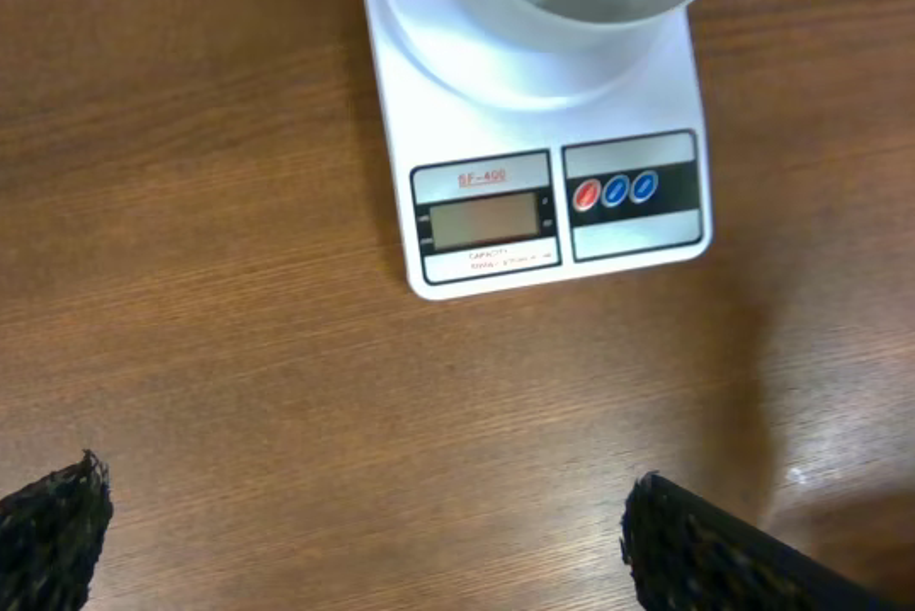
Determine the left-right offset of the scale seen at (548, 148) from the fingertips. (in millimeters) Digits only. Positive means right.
81
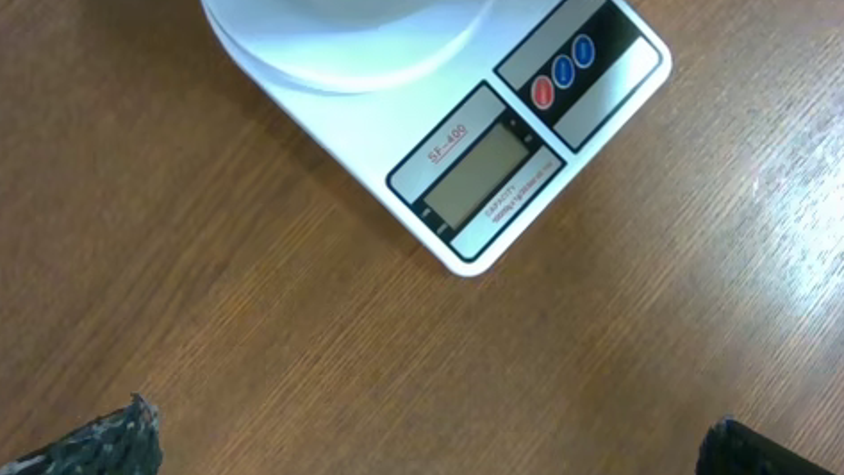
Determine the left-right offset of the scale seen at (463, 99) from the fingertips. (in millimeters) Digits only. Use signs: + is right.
12
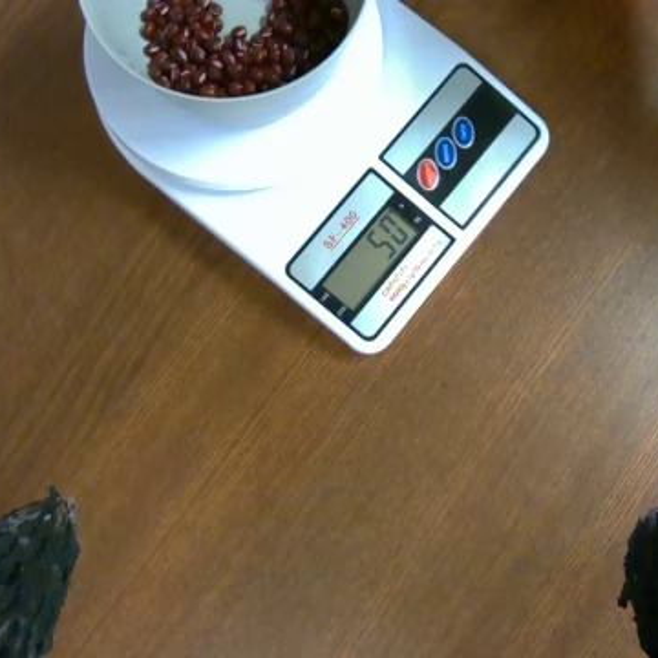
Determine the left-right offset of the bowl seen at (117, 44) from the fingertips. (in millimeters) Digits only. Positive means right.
-102
